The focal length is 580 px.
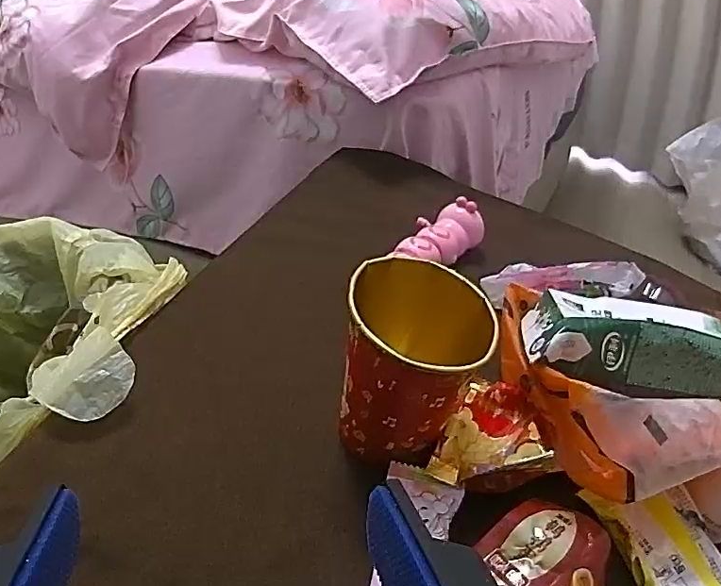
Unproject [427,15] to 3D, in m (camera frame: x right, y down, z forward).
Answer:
(0.078, -0.274, 0.534)

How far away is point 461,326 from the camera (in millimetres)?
276

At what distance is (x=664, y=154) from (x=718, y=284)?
2.317ft

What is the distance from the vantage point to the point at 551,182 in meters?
1.544

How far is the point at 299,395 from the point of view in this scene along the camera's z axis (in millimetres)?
311

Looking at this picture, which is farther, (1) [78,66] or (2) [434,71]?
(1) [78,66]

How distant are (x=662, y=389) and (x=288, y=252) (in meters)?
0.268

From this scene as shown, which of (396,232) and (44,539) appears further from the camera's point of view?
(396,232)

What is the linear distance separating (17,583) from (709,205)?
6.211 ft

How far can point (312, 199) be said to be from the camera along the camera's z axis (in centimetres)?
48.4

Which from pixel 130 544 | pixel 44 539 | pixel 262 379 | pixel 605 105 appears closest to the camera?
pixel 44 539

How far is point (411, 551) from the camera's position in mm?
94

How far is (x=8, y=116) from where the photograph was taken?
0.849m

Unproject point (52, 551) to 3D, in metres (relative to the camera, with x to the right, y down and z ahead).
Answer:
(-0.054, 0.046, 0.086)

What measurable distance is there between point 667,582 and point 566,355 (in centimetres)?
12.5

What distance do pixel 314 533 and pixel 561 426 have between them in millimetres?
123

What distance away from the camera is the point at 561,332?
27.3cm

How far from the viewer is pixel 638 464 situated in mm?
229

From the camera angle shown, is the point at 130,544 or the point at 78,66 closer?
the point at 130,544

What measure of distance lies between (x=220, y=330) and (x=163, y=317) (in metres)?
0.037

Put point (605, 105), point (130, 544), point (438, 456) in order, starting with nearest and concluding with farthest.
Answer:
point (130, 544)
point (438, 456)
point (605, 105)

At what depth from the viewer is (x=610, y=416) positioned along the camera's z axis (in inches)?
9.07

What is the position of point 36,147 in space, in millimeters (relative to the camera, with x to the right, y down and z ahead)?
(-531, -260, 854)
